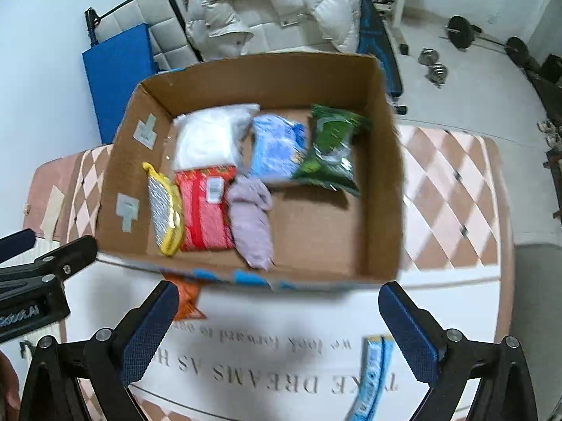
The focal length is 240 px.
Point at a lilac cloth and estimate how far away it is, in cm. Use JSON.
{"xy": [250, 218], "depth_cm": 27.2}
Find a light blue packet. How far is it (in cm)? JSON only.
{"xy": [276, 148], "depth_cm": 28.9}
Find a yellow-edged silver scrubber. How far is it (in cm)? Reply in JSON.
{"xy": [162, 207], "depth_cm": 30.0}
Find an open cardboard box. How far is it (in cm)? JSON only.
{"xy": [381, 199], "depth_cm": 24.0}
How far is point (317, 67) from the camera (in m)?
0.252
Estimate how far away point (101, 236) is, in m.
0.244
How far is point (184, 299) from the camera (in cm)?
29.8
